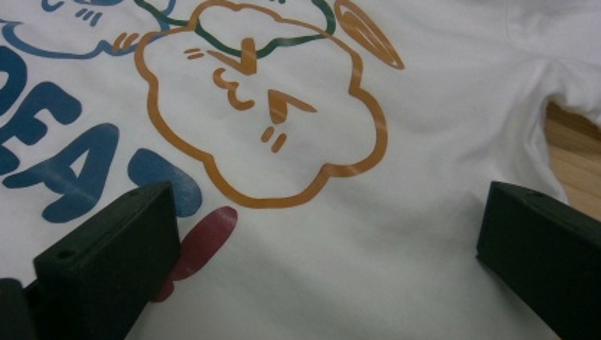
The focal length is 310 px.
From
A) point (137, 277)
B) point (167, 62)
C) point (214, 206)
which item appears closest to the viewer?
point (137, 277)

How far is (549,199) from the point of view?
7.4 centimetres

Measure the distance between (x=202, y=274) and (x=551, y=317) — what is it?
8.3 cm

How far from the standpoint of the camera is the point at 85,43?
0.458ft

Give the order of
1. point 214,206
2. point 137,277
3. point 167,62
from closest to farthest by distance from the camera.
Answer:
point 137,277
point 214,206
point 167,62

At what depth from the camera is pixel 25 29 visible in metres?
0.144

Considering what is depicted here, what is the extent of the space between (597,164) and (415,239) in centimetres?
8.3

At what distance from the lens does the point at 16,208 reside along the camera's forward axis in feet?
0.295

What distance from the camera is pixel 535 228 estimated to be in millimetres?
70

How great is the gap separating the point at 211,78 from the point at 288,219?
0.073m

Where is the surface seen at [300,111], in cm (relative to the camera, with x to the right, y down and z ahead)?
(0.0, -2.3, 12.3)

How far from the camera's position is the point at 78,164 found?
9.7 centimetres

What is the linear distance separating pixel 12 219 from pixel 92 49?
85mm

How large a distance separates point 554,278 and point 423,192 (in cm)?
3.6

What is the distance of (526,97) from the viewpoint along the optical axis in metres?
0.105

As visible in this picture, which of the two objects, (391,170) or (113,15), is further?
(113,15)

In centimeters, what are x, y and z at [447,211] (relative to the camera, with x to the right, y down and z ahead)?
(4.3, 1.2, 9.1)

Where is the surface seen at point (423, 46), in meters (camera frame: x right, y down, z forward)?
(0.055, -0.055, 0.140)

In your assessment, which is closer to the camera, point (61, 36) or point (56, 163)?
point (56, 163)

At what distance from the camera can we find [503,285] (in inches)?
3.30

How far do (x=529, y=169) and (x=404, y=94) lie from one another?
0.150ft

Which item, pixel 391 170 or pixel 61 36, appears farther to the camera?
pixel 61 36

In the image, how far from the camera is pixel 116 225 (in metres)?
0.064
